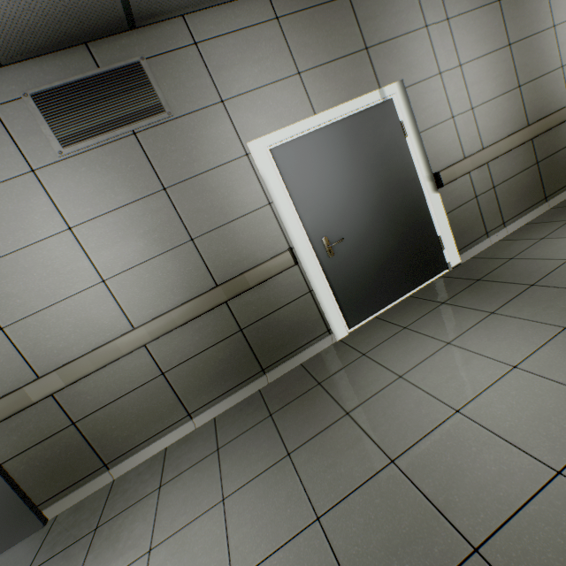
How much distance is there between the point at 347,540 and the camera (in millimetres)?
1334

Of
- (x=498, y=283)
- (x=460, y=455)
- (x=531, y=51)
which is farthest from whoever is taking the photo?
(x=531, y=51)

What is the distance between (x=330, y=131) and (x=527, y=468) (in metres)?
2.91

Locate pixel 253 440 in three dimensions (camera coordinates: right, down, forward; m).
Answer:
(-0.23, 1.25, 2.24)

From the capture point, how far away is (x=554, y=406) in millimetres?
1477

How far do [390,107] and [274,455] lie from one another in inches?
137

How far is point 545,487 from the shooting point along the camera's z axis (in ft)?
3.92

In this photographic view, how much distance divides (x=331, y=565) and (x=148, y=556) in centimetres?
119

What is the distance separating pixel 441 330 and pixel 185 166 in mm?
2674

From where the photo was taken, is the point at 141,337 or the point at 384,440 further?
the point at 141,337

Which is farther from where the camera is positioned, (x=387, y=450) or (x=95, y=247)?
(x=95, y=247)

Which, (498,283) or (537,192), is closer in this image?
(498,283)

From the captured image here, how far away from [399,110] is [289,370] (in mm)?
3031

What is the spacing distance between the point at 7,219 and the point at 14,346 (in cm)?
100

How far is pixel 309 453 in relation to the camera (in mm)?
1892

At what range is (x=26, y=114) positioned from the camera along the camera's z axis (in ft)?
7.07

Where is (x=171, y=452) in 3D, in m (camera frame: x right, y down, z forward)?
(-1.02, 1.54, 2.57)

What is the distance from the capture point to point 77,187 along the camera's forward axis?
7.53 ft

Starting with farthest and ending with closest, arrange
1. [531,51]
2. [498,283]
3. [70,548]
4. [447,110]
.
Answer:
[531,51], [447,110], [498,283], [70,548]

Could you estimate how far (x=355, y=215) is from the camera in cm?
302

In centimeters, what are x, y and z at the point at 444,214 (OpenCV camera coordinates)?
(191, -81, 334)

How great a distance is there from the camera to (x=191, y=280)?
2621mm

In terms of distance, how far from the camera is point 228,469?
208 centimetres
